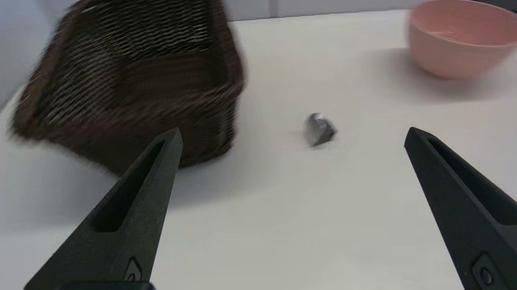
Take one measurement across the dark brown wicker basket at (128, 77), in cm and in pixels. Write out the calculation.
Physical span ~ 20.4 cm
Edge pixels: (20, 95), (244, 66)
Span in pixels = sqrt((244 - 20)**2 + (95 - 66)**2) = 226 px
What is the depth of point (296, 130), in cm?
36.4
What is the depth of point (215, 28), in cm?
36.5
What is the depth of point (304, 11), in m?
0.595
